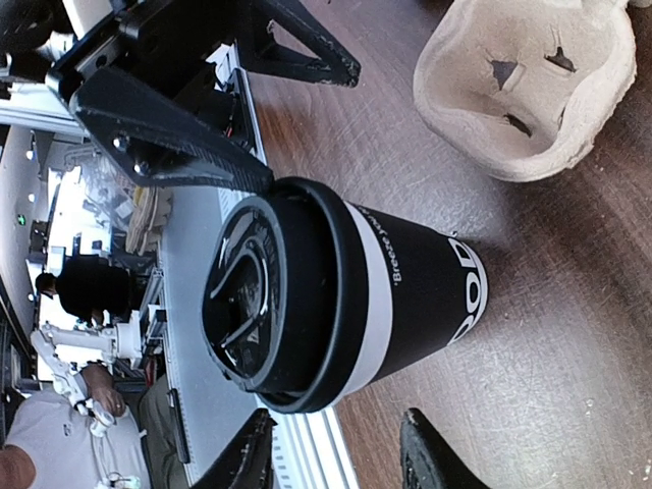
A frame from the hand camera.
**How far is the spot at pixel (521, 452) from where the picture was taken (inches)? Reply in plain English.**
Approximately 5.6 in.

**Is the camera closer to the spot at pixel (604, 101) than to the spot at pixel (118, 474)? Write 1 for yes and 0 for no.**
1

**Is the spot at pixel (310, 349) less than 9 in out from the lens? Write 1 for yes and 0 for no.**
1

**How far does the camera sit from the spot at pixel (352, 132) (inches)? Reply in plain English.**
Close to 10.9 in.

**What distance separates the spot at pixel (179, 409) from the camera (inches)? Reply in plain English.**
The camera is 23.8 in from the spot at pixel (179, 409).

